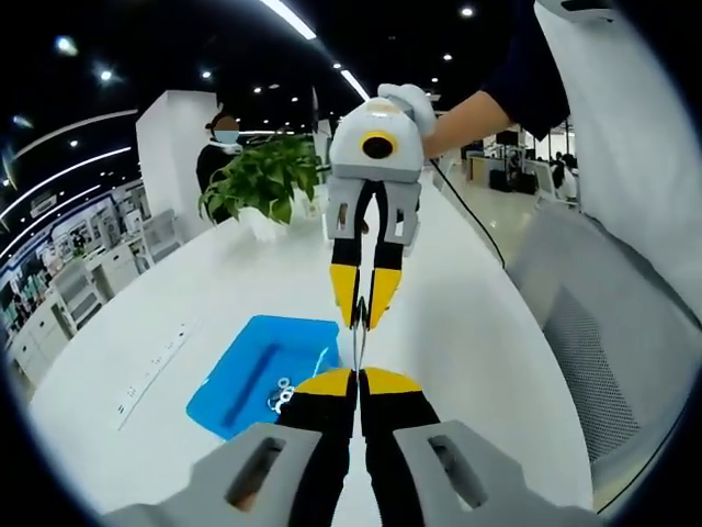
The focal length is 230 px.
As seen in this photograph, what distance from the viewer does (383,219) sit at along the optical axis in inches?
7.61

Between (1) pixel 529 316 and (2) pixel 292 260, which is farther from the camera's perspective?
(2) pixel 292 260

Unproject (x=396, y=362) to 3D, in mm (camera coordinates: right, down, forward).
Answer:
(49, 118, 257)

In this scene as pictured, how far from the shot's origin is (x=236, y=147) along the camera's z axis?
1.25m

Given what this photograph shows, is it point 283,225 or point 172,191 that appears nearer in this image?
point 283,225

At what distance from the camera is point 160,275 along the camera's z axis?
598 millimetres

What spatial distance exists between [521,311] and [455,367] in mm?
159

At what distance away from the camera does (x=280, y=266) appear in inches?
21.03

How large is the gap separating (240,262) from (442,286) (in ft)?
1.69

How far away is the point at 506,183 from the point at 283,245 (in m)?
5.94

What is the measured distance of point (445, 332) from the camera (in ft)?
0.95

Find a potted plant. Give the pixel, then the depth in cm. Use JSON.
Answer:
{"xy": [264, 182], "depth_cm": 57.7}

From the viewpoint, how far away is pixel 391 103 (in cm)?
14.8

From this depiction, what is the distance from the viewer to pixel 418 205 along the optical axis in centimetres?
19.4

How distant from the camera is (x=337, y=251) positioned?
0.588 ft

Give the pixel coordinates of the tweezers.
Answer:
[359,346]

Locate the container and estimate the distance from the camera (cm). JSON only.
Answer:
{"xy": [258, 361], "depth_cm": 26.8}

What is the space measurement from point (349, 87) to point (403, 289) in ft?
17.09

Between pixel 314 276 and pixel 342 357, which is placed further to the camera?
pixel 314 276

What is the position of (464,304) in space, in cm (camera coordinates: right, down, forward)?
(17.1, 6.3, 33.1)
